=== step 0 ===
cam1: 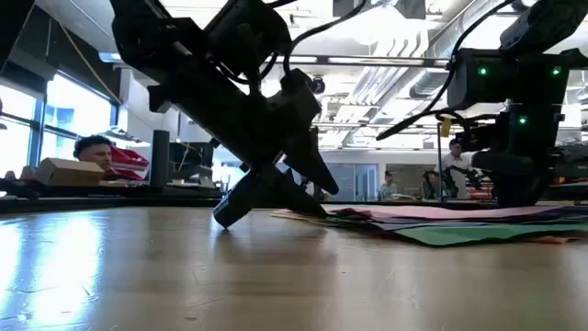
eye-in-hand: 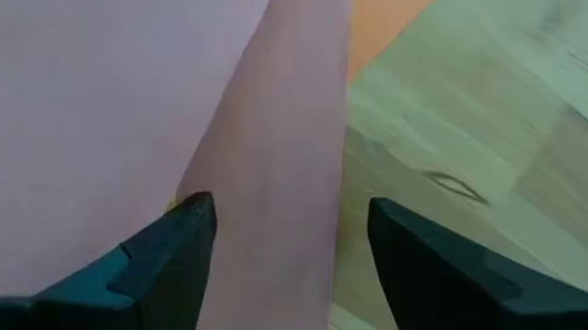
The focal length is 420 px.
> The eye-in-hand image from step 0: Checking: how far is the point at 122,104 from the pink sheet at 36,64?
roughly 1 inch
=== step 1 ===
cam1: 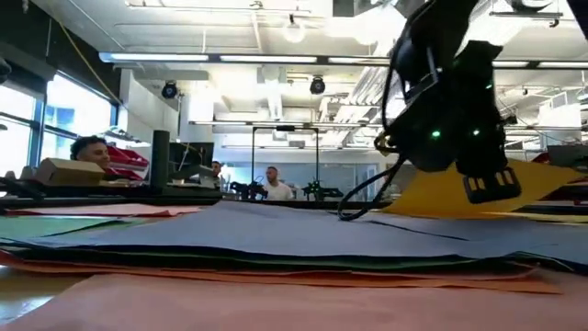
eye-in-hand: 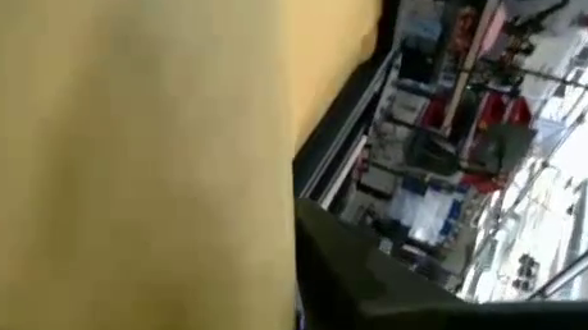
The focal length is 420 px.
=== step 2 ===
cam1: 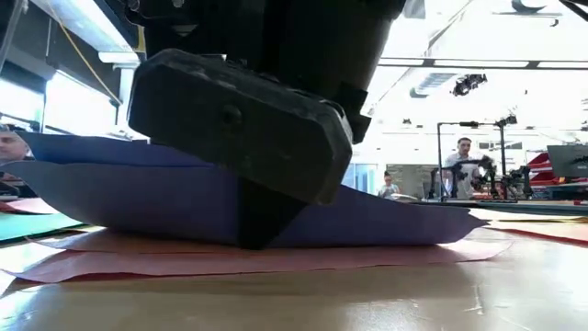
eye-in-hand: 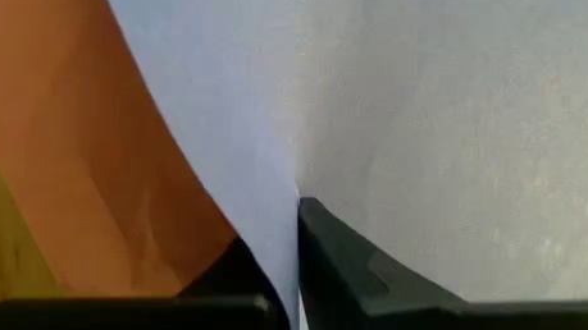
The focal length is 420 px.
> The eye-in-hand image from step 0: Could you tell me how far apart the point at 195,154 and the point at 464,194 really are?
roughly 3 inches
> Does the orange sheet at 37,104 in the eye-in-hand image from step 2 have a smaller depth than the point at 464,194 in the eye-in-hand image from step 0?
yes
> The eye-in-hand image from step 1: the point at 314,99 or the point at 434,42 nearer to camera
the point at 314,99
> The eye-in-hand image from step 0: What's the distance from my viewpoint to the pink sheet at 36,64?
roughly 4 inches
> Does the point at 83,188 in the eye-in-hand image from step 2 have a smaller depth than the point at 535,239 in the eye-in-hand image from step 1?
yes
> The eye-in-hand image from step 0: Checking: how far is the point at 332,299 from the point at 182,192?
roughly 2 inches
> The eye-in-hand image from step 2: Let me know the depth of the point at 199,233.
roughly 4 inches
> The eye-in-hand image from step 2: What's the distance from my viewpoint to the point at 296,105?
roughly 5 inches
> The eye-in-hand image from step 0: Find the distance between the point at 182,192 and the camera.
roughly 4 inches
